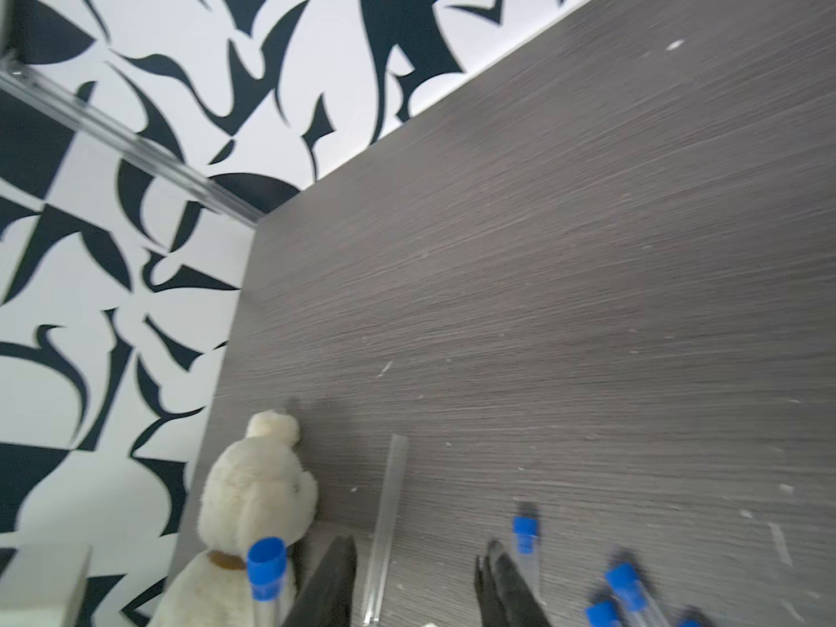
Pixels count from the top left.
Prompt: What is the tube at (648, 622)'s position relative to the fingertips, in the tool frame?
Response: Right by 0.12 m, then down by 0.13 m, then forward by 0.06 m

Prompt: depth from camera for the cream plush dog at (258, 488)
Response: Approximately 0.34 m

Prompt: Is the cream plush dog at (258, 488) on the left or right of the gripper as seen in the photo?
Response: Left

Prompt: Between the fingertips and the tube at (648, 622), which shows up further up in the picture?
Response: The fingertips

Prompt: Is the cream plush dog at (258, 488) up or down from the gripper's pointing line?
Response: Down

